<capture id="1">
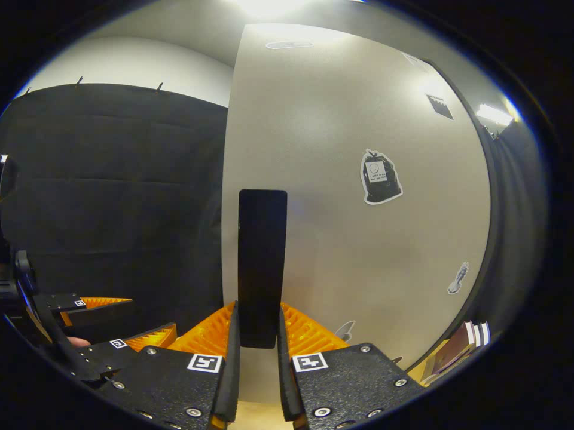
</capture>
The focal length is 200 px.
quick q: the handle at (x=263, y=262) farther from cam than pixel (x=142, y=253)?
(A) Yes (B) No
(B)
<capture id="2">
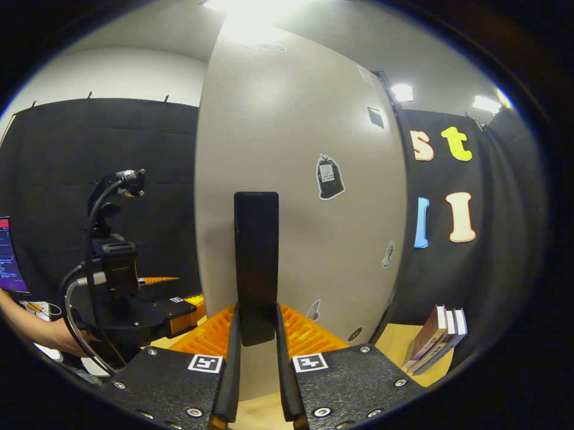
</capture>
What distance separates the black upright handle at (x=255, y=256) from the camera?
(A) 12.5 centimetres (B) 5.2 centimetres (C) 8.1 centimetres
(A)
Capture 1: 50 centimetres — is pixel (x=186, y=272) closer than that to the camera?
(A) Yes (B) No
(B)
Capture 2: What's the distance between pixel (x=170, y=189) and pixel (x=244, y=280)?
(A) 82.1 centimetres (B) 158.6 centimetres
(A)
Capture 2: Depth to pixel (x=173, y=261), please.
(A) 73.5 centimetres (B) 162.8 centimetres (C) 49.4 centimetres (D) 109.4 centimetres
(A)
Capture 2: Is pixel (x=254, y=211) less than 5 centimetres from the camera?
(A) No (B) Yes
(A)
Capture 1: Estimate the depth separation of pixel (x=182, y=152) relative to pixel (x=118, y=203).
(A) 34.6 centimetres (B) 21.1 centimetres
(B)
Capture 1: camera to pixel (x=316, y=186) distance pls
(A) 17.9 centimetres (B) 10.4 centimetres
(A)
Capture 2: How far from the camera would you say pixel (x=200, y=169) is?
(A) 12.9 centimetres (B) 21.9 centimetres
(A)
